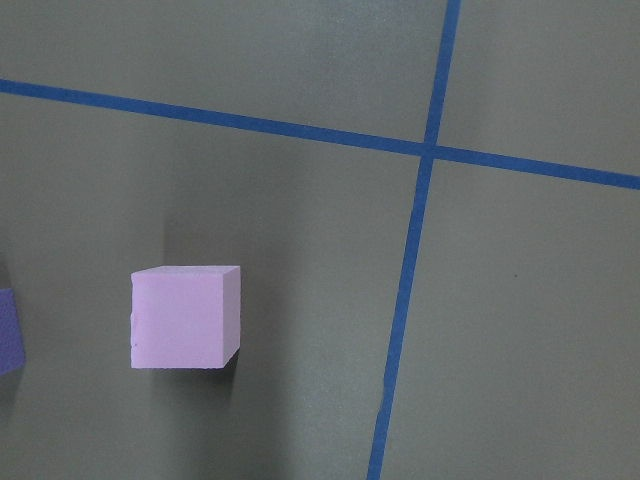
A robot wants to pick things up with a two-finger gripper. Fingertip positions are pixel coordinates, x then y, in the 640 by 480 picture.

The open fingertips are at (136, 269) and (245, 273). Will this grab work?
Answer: Yes

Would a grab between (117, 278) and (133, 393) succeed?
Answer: No

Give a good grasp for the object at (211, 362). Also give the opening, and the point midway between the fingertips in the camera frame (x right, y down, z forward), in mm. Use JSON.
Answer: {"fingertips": [[130, 299], [250, 311]], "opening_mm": 85, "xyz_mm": [-91, 47, 323]}

